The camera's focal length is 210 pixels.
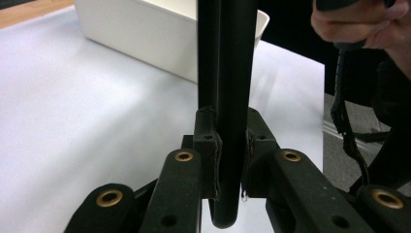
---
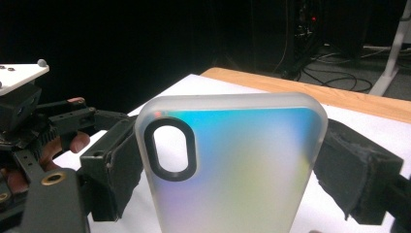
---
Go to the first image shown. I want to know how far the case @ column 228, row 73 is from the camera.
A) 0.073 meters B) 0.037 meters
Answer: A)
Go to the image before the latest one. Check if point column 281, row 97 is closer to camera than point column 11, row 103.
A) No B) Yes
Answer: A)
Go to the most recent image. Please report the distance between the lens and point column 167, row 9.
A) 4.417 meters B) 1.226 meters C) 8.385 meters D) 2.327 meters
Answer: B)
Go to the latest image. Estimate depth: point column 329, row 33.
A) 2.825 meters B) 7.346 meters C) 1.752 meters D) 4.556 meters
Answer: C)
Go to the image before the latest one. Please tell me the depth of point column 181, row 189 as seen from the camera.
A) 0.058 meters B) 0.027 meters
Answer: A)
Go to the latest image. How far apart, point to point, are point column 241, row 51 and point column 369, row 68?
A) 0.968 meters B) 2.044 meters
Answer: A)
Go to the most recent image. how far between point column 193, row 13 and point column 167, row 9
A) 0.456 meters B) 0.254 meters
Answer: B)
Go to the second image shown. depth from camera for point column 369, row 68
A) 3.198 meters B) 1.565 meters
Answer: B)
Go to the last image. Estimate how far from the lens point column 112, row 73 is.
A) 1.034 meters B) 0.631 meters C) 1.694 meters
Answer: A)
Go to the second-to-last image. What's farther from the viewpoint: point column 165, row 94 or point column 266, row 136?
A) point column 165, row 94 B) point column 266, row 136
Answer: A)
